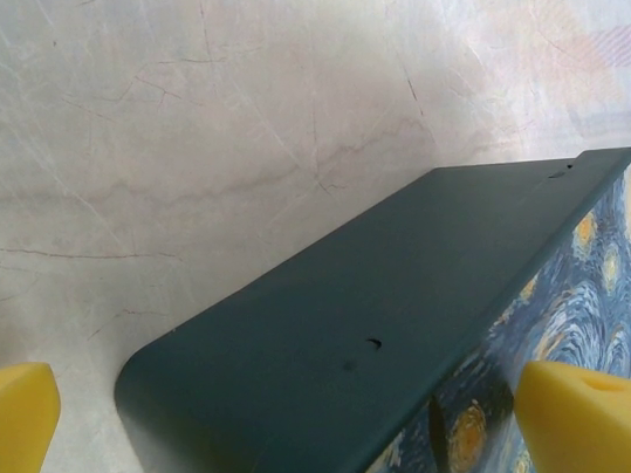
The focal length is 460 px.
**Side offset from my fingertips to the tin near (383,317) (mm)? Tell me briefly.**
21 mm to the right, approximately.

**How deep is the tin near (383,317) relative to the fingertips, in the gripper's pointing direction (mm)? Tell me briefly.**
Still 11 mm.

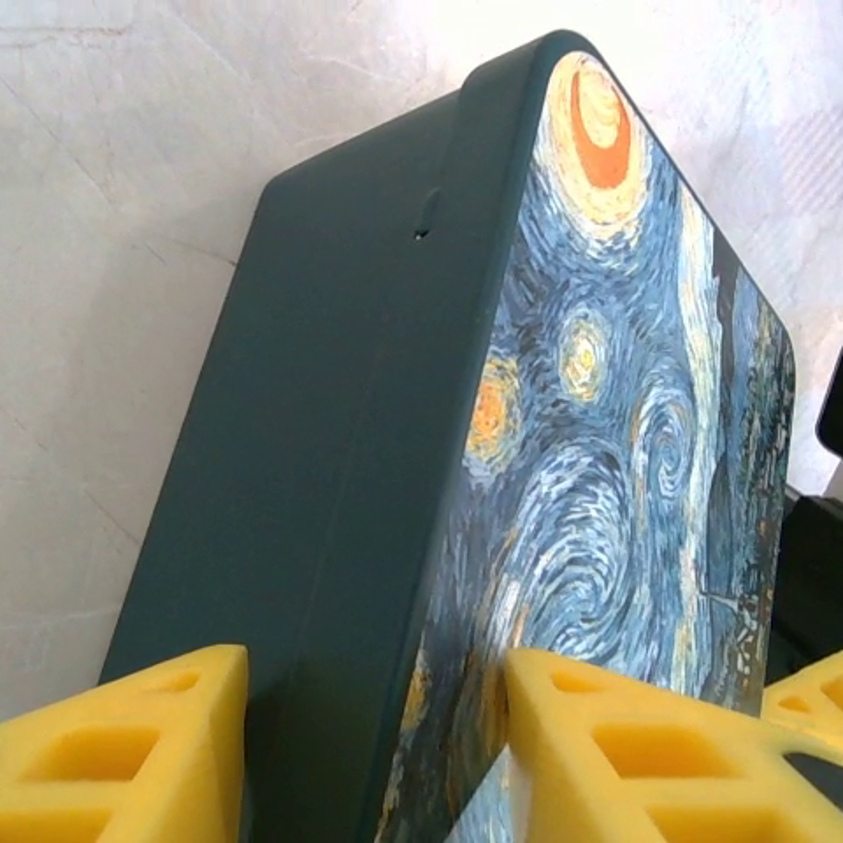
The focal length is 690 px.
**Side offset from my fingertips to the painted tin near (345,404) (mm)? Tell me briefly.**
4 mm to the left, approximately.

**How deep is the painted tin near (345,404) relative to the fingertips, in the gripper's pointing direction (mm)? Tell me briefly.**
Still 26 mm.

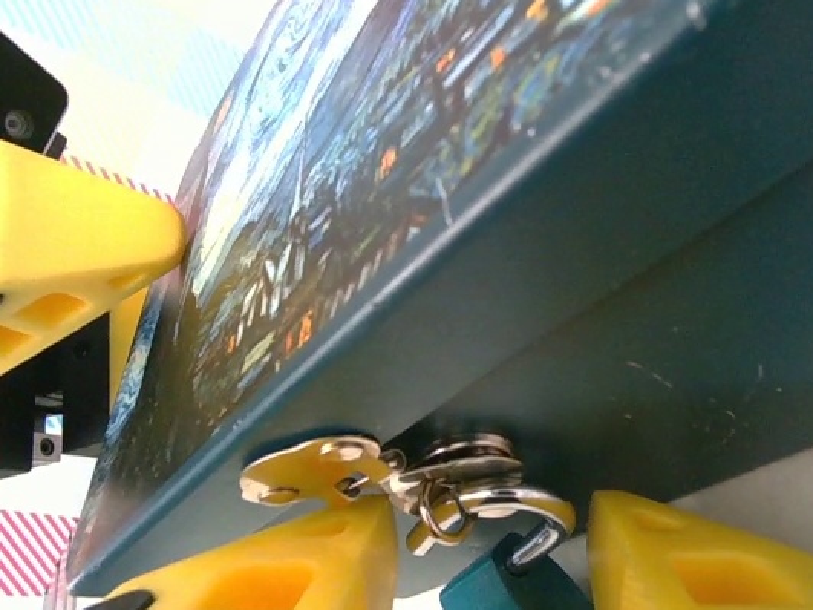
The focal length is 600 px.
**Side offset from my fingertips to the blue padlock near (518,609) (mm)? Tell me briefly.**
4 mm to the right, approximately.

